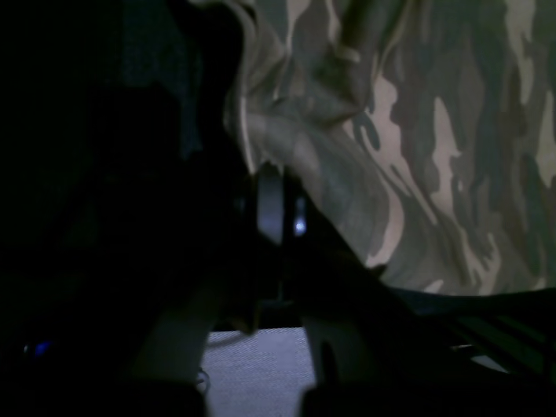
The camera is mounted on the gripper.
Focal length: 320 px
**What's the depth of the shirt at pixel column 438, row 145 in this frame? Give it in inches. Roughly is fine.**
~7in

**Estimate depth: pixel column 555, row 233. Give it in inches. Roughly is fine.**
~8in

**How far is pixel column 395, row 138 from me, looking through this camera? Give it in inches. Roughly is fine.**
~7in

